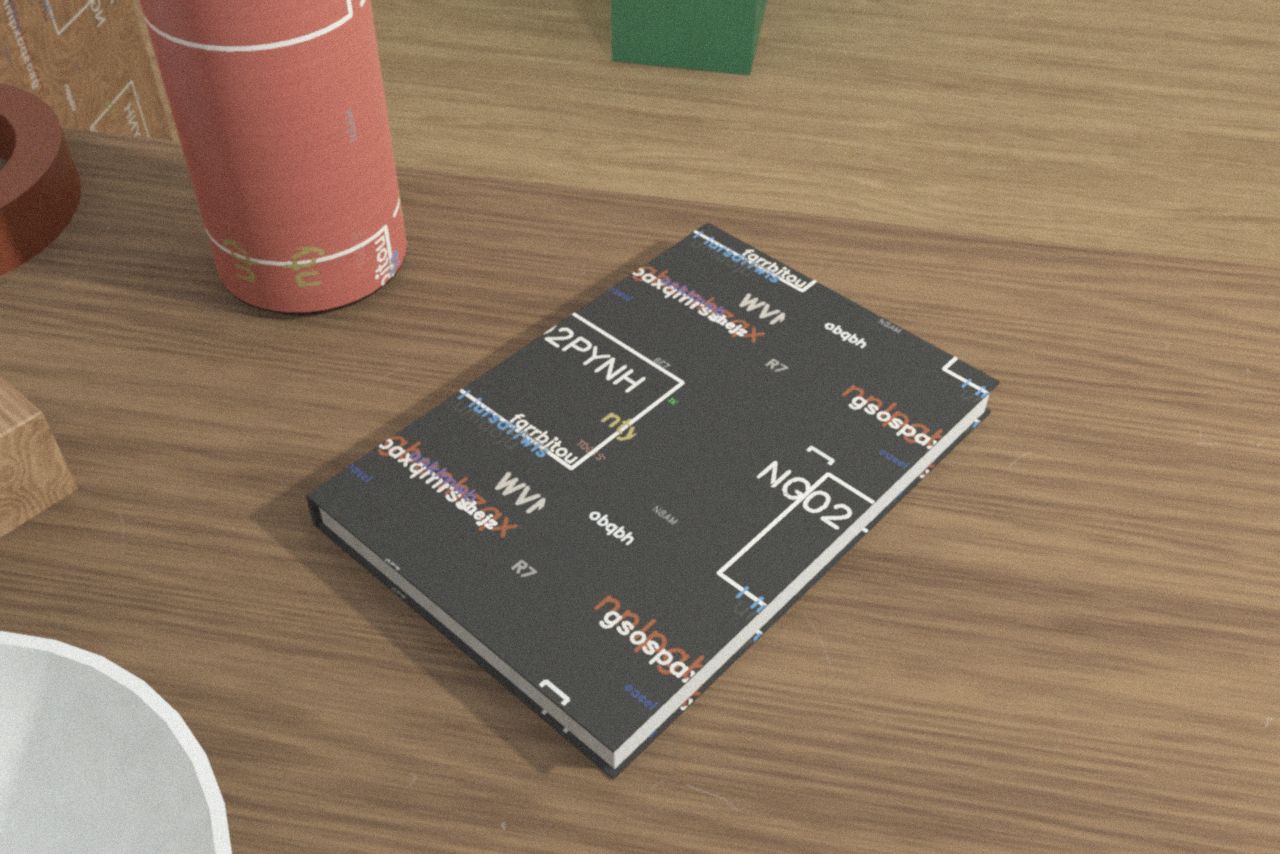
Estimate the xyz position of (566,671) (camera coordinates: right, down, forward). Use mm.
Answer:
(-18, 61, 320)

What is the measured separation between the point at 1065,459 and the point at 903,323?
0.246 feet

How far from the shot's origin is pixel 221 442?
0.393m

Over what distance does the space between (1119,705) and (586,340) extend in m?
0.189

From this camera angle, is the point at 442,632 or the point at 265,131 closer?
the point at 442,632

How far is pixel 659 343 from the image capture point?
0.406 metres

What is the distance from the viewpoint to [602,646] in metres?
0.326

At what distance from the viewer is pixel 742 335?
0.409m

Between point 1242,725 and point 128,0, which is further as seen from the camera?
point 128,0

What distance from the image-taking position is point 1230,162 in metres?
2.015

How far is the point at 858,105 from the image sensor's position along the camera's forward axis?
2.120m

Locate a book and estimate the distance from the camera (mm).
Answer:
[651, 484], 364 mm

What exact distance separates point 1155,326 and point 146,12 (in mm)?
336

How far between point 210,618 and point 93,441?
84 mm

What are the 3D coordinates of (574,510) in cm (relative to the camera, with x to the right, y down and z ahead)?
(-1.8, 2.3, 35.7)

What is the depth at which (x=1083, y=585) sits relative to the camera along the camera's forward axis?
1.176 ft

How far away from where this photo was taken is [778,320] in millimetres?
415
